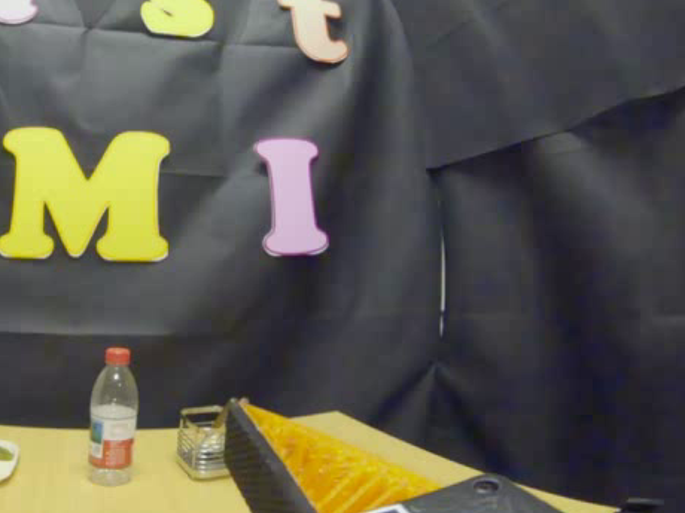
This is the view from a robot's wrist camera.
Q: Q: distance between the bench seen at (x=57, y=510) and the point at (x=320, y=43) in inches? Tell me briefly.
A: Somewhere around 51.9 inches.
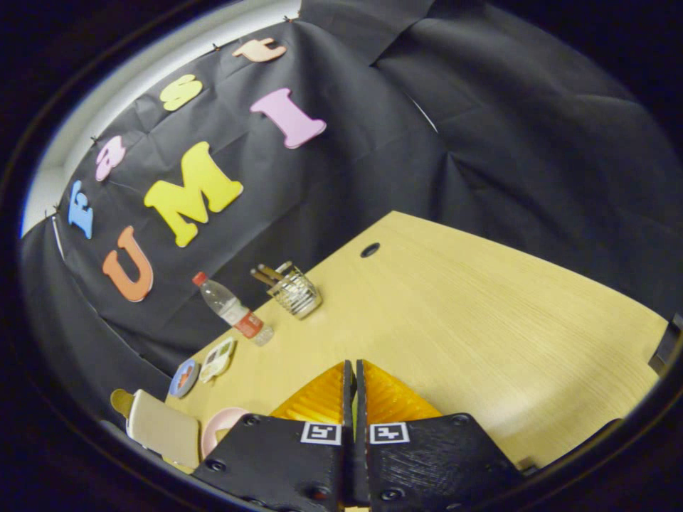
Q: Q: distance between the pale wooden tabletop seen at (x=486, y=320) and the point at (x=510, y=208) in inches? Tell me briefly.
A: Somewhere around 26.6 inches.
